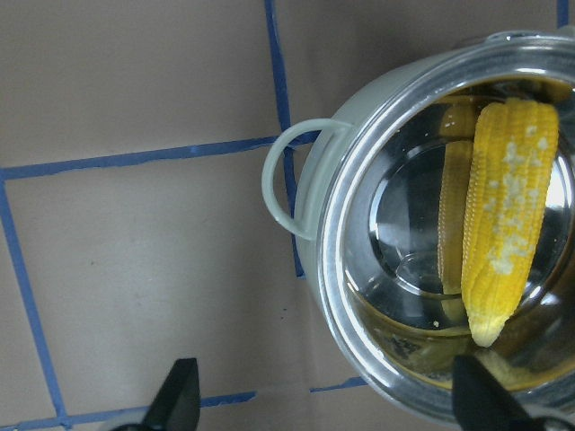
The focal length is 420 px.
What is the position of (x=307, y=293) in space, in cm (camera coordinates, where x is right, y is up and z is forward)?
(1.5, -7.2, 38.0)

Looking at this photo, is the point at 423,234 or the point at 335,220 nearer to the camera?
the point at 335,220

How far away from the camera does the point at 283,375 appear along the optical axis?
1.302 feet

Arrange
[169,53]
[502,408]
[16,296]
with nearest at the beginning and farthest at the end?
[502,408] < [169,53] < [16,296]

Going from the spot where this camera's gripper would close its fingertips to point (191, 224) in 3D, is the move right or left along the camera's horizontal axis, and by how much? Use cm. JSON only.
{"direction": "left", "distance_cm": 9.8}

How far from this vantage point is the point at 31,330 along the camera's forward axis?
0.372 metres

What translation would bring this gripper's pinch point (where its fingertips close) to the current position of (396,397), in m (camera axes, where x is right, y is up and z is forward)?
(0.053, -0.054, 0.095)

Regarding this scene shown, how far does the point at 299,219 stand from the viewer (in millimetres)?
281

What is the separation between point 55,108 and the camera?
1.100ft

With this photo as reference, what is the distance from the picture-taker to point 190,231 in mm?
362

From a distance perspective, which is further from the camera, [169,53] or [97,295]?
[97,295]

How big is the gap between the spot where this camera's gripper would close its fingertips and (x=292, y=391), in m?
0.265

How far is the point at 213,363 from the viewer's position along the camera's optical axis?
0.390 meters

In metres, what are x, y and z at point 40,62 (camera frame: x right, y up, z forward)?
(-0.198, 0.121, 0.328)

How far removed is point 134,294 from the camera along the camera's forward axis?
371 millimetres

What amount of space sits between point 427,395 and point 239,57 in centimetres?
28.2

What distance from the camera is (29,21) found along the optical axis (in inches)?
12.64

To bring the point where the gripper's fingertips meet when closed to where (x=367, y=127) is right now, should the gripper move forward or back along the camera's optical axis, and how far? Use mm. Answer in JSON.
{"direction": "forward", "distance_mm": 59}

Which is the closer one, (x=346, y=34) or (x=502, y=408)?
(x=502, y=408)

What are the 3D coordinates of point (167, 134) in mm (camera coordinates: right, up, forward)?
(-103, 67, 344)

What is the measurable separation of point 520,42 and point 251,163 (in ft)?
0.693

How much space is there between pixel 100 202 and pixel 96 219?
0.015m

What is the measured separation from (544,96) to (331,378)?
0.974 feet

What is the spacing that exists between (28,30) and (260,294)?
285 millimetres

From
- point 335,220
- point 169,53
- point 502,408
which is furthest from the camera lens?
point 169,53

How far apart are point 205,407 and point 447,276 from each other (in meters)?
0.257

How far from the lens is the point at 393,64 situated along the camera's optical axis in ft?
1.120
